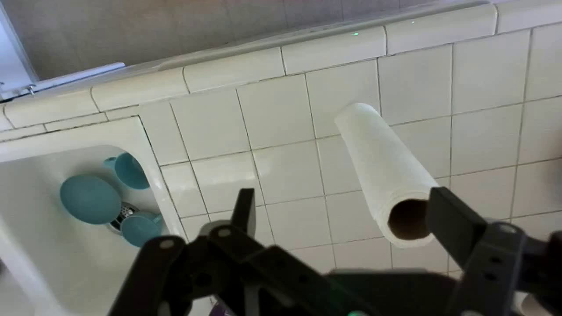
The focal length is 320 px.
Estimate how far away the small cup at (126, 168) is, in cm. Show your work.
True span ≈ 9.6 cm
Edges: (115, 157), (146, 188)
Apparent span = √((146 - 115)² + (188 - 157)²) = 44 px
Distance = focal length × true span / apparent span = 320 × 9.6 / 44 = 69.8 cm
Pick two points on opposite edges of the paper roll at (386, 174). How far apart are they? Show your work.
True span ≈ 6.1 cm
Edges: (361, 185), (419, 162)
Apparent span = √((419 - 361)² + (185 - 162)²) = 62 px
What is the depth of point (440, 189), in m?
0.149
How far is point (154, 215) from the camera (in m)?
0.819
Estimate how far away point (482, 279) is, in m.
0.084
